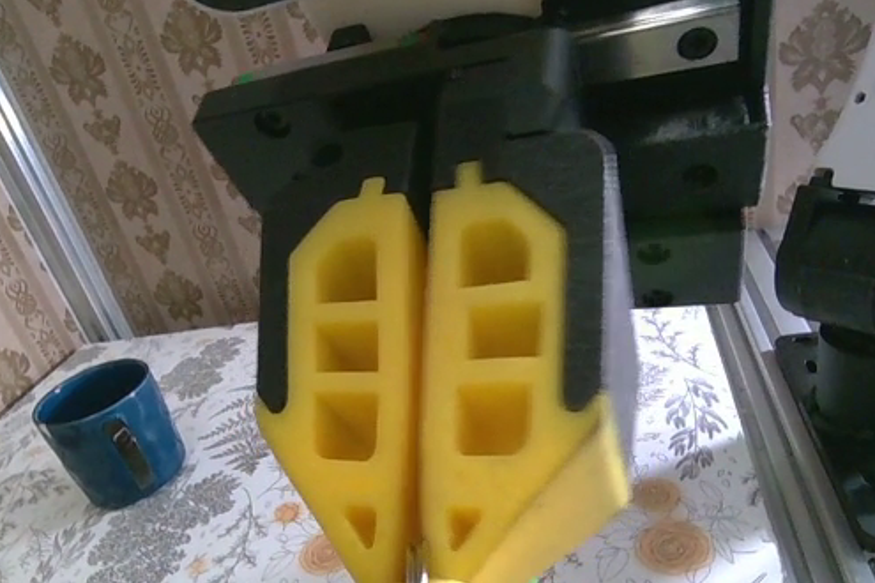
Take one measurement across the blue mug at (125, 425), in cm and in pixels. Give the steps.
Physical size ≈ 8.4 cm
Opposite edges: (65, 465), (164, 400)
Size in the image = √((164 - 65)² + (465 - 400)²) = 118 px
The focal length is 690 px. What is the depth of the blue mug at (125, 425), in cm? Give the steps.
Depth = focal length × physical size / size in the image = 690 × 8.4 / 118 = 49.1 cm
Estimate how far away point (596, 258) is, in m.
0.093
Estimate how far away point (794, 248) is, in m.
0.353
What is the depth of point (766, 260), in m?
0.612
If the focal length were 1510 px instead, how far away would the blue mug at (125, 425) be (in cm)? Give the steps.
Depth = focal length × physical size / size in the image = 1510 × 8.4 / 118 = 107.5 cm
